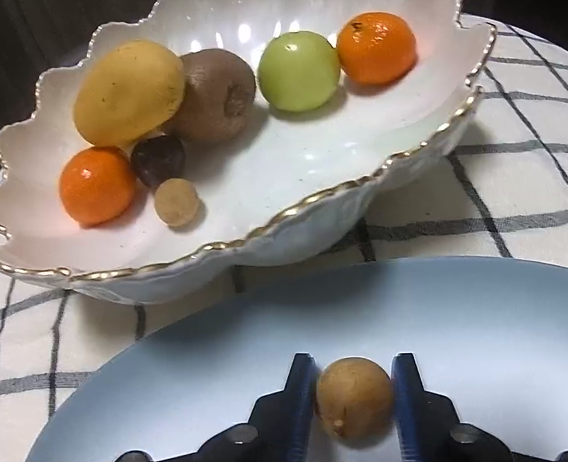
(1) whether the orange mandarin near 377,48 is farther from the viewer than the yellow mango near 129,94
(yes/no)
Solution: yes
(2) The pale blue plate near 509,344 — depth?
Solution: 11 cm
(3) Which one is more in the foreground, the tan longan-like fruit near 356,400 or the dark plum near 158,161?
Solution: the tan longan-like fruit
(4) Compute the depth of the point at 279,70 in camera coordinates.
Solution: 19 cm
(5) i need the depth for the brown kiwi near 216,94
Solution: 18 cm
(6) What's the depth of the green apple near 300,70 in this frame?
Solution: 19 cm
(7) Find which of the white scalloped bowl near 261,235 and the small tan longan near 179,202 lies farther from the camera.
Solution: the small tan longan
